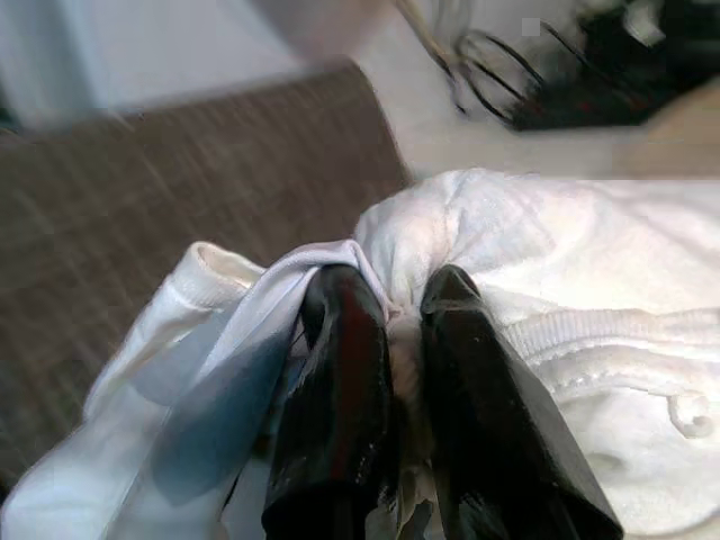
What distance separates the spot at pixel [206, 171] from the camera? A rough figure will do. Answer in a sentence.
The spot at pixel [206, 171] sits about 31 centimeters away.

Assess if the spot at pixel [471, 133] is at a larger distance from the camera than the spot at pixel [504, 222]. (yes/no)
yes

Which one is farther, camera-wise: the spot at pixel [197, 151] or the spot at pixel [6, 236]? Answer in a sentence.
The spot at pixel [197, 151] is the more distant one.

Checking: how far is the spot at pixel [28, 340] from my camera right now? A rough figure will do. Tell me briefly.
Depth: 23 centimeters.

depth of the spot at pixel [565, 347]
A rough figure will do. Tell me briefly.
Looks like 9 centimeters.

